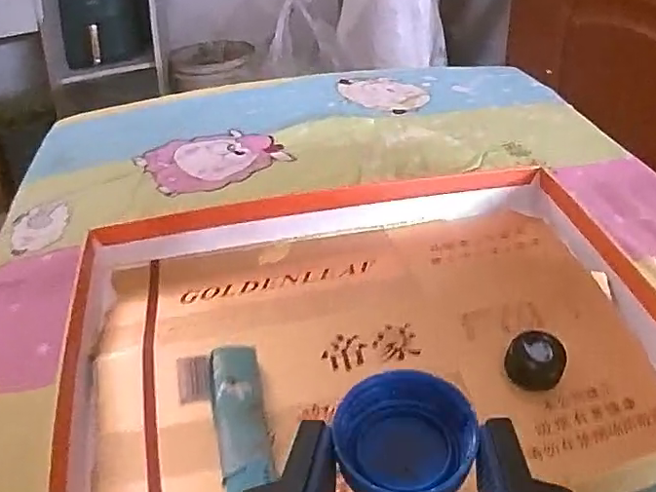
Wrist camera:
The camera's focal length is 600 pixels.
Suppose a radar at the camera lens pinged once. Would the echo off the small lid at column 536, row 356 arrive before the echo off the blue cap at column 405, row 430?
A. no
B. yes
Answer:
A. no
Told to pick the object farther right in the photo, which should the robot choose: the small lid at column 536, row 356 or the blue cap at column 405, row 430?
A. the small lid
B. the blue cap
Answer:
A. the small lid
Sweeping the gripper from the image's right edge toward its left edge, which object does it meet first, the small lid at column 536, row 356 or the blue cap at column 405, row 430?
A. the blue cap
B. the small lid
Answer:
B. the small lid
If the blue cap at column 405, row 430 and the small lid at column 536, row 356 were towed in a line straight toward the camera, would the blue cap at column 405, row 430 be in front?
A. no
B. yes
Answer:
B. yes
